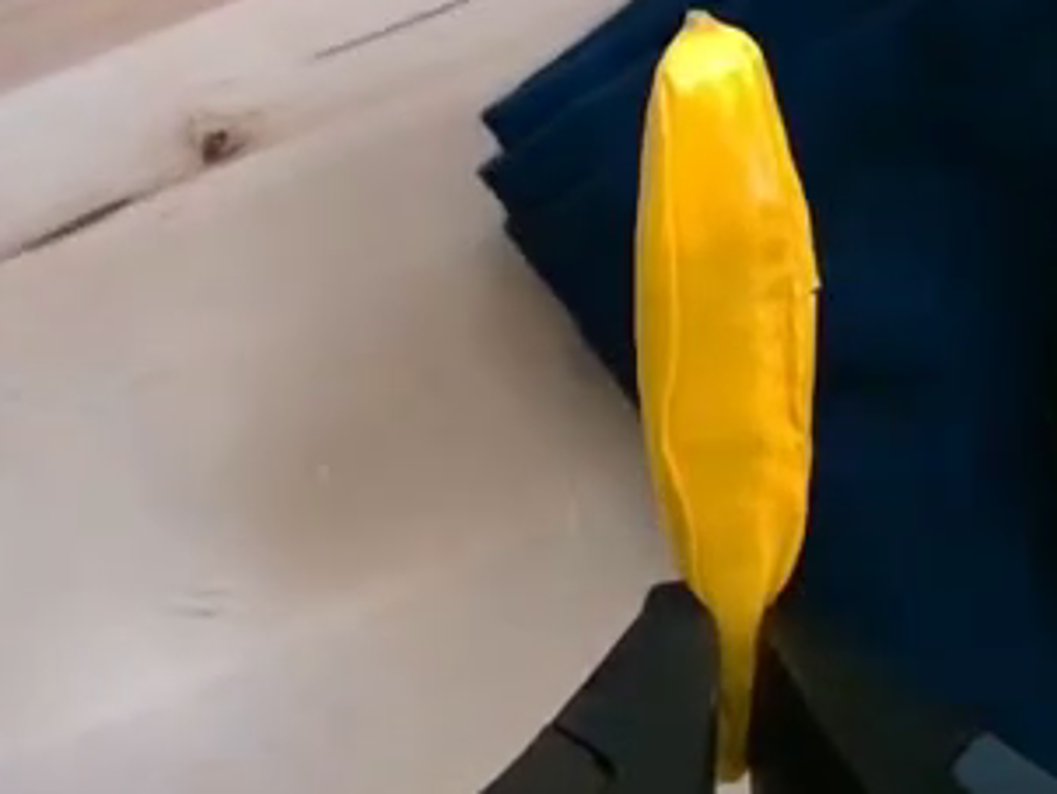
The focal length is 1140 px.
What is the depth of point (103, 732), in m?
0.167
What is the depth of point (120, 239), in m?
0.159
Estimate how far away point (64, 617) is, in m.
0.165
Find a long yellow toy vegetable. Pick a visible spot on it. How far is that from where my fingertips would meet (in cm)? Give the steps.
Where the fingertips would meet: at (749, 645), depth ≈ 11.0 cm
Long yellow toy vegetable: at (726, 246), depth ≈ 9.6 cm
Ahead = object depth - fingertip depth = 9.6 - 11.0 = -1.4 cm
Right of the fingertips ≈ -0.3 cm
Down from the fingertips ≈ -3.6 cm
Straight-line distance = √(ahead² + right² + down²) = √((-1.4)² + (-0.3)² + (-3.6)²) = 3.9 cm
